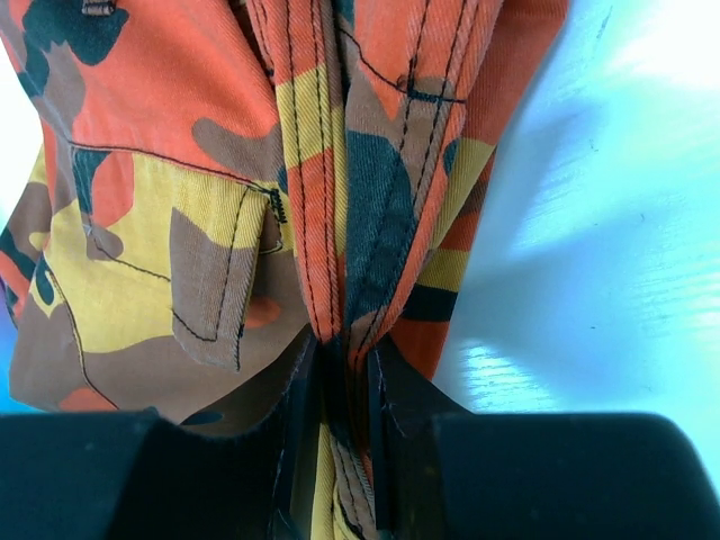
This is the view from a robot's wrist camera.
> What's the z-distance of the spot at 639,111 from the camera in inches? Return JSON.
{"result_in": 4.2}
> Work out whether the spot at 34,297 or the spot at 365,347 is the more distant one. Return JSON.
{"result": "spot at 34,297"}
> Depth estimate for the spot at 578,306, please. [inches] Return JSON.
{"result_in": 4.9}
> The spot at 639,111 is how far from the spot at 614,367 in inches? Return JSON.
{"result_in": 2.7}
> Say whether the spot at 614,367 is located less than 2.3 in from the camera that shot this. Return JSON.
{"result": false}
> depth of the spot at 228,60
[inches] Return JSON.
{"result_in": 5.1}
> Depth estimate for the spot at 344,505, please. [inches] Return JSON.
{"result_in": 5.3}
